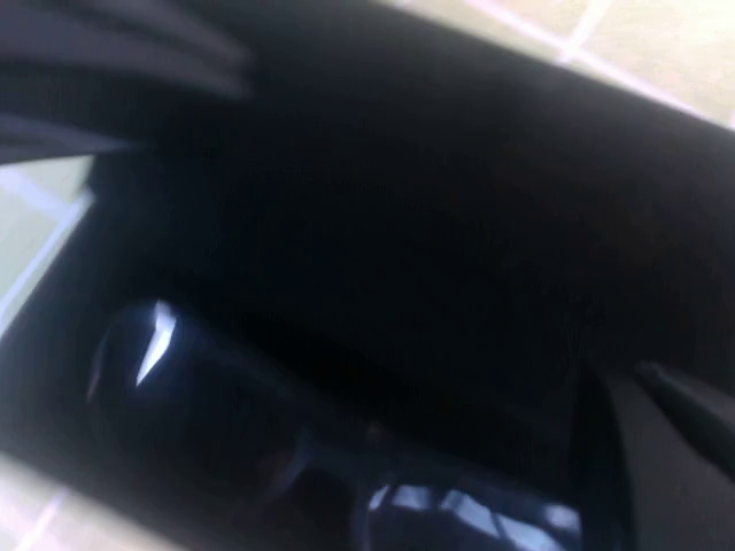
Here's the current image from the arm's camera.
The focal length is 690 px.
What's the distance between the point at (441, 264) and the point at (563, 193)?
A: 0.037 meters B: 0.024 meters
A
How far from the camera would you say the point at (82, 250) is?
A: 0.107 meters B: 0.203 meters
B
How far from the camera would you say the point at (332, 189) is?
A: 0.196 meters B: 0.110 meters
A
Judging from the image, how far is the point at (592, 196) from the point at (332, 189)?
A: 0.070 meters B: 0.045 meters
A
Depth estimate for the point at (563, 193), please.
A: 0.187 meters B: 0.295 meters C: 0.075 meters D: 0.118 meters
A
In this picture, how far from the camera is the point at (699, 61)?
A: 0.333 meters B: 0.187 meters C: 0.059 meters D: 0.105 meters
B
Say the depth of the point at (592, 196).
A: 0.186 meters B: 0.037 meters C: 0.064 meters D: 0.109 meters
A
